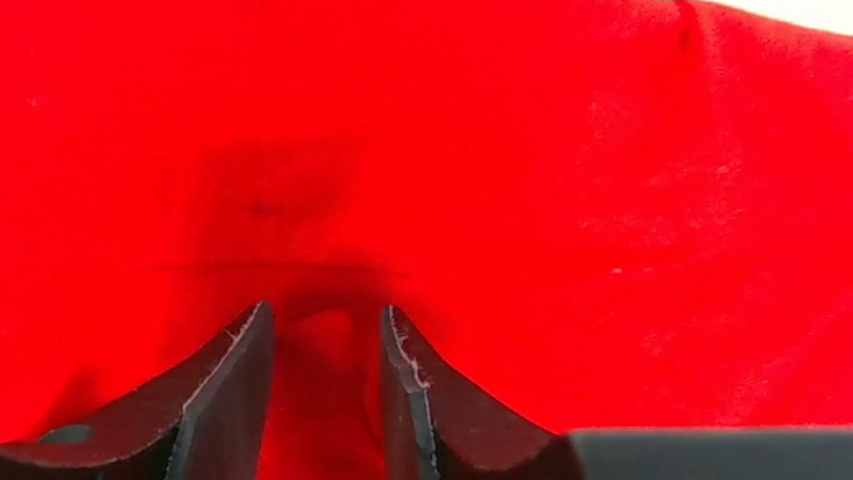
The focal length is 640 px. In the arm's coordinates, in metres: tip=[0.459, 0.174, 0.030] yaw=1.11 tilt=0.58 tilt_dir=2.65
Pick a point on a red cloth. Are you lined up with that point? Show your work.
Red cloth: pixel (145, 97)
Where the gripper would land: (325, 308)
Offset right in the image ≈ -0.038 m
Offset up in the image ≈ 0.050 m
Image right, in the arm's axes = (cos(yaw), sin(yaw)) = (cos(1.11), sin(1.11)) = (0.445, 0.896)
Image up, in the arm's axes = (-sin(yaw), cos(yaw)) = (-0.896, 0.445)
Move = offset right * image right + offset up * image up = -0.038 * (0.445, 0.896) + 0.050 * (-0.896, 0.445) = (-0.062, -0.012) m
Goal = tip + move = (0.459, 0.174) + (-0.062, -0.012) = (0.397, 0.162) m
Distance to move = sqrt((-0.062)^2 + (-0.012)^2) = 0.063 m
Lined up (within 0.02 m)? 0.063 >= 0.02, so no
